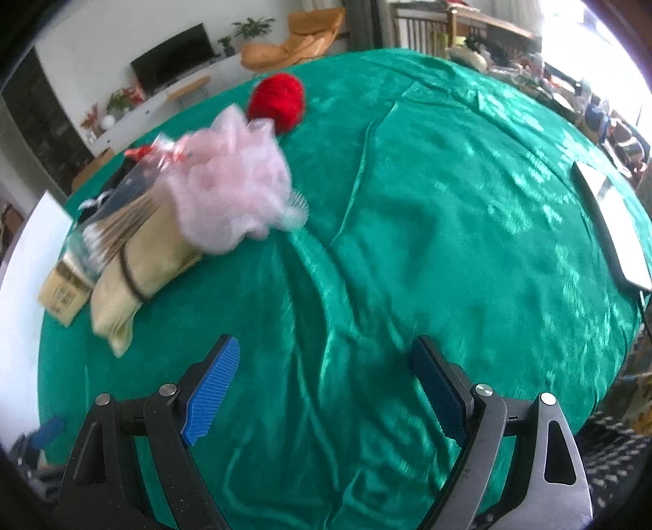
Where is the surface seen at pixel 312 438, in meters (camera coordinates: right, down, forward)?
(-0.004, 0.074, 0.093)

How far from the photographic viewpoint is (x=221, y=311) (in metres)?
0.136

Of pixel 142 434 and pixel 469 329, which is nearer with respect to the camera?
pixel 142 434

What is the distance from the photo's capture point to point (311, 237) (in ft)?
0.492

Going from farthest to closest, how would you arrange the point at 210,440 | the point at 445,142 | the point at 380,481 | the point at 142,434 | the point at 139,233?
the point at 445,142, the point at 139,233, the point at 210,440, the point at 380,481, the point at 142,434

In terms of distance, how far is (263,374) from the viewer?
113 mm

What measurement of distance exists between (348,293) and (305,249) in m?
0.039

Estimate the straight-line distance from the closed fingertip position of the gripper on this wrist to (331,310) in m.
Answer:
0.018

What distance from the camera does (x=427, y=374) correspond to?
3.43 inches

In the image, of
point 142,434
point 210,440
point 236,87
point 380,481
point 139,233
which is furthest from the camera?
point 236,87

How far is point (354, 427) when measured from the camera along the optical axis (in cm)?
9.2

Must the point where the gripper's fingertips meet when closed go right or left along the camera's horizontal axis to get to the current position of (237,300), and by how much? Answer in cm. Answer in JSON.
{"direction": "left", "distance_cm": 5.0}

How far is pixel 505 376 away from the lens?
0.087m

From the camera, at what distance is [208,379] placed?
0.077 metres

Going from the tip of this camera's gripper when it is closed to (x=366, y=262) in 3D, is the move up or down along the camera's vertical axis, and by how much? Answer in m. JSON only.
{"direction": "up", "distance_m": 0.041}

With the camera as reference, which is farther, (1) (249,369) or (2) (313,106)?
(2) (313,106)

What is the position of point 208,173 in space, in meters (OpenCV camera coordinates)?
(-0.058, -0.049, 0.112)

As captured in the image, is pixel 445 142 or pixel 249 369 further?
pixel 445 142

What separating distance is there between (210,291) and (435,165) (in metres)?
0.182

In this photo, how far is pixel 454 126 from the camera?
0.632 ft

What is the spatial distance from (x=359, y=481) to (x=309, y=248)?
0.411 feet

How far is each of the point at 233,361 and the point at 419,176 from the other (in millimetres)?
165

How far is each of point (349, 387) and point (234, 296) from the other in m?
0.082

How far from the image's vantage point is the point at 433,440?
8.2 centimetres

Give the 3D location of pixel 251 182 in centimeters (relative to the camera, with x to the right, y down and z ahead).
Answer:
(-3.5, -4.3, 11.4)

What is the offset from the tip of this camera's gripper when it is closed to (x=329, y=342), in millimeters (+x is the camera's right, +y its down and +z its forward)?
(2, -3, -15)

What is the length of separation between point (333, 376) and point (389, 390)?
26 mm
